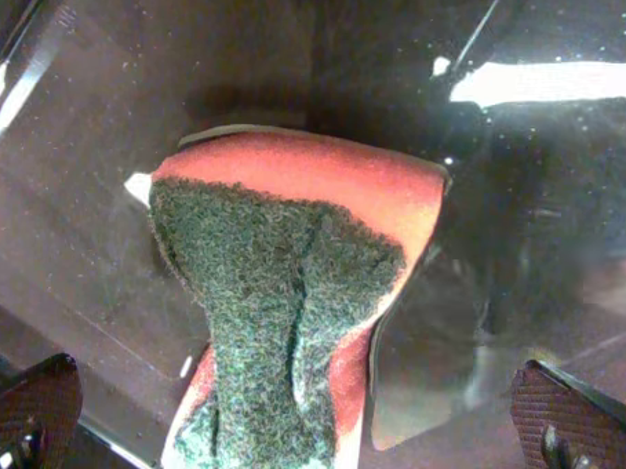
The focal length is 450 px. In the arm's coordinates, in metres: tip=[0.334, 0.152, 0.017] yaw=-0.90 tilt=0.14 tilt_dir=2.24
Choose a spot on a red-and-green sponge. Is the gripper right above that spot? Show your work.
Red-and-green sponge: at (284, 276)
Going straight down, the gripper lands at: (295, 381)
Offset right in the picture ~ -0.001 m
Offset up in the picture ~ 0.029 m
Picture right, in the arm's axes = (cos(yaw), sin(yaw)) = (cos(-0.90), sin(-0.90)) = (0.622, -0.783)
Picture up, in the arm's axes = (-sin(yaw), cos(yaw)) = (0.783, 0.622)
Move = offset right * picture right + offset up * picture up = -0.001 * (0.622, -0.783) + 0.029 * (0.783, 0.622) = (0.022, 0.019) m
Goal = tip + move = (0.334, 0.152) + (0.022, 0.019) = (0.356, 0.171) m
Distance to move = sqrt(0.022**2 + 0.019**2) = 0.029 m
Lined up (within 0.02 m)? 0.029 >= 0.02, so no
